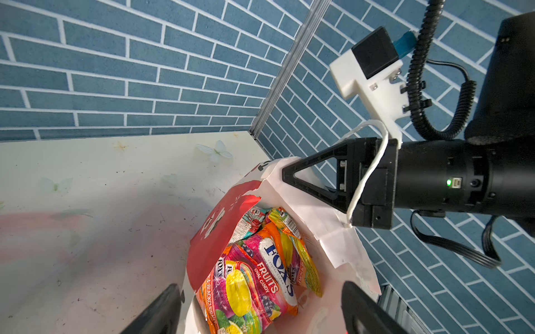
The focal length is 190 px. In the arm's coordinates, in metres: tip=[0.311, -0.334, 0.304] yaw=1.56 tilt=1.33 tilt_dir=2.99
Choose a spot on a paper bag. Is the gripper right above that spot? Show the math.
Paper bag: pixel (337, 251)
Where the gripper would land: below the picture
Offset right in the picture: about 0.120 m
Offset up in the picture: about 0.068 m
Picture right, in the arm's axes = (cos(yaw), sin(yaw)) = (cos(1.56), sin(1.56)) = (0.011, 1.000)
Picture up, in the arm's axes = (-sin(yaw), cos(yaw)) = (-1.000, 0.011)
Move = offset right * picture right + offset up * picture up = 0.120 * (0.011, 1.000) + 0.068 * (-1.000, 0.011) = (-0.067, 0.121) m
Goal = tip + move = (0.311, -0.334) + (-0.067, 0.121) = (0.244, -0.213) m
Length of the move = sqrt((-0.067)^2 + 0.121^2) = 0.138 m
Lined up (within 0.02 m)? 0.138 >= 0.02, so no
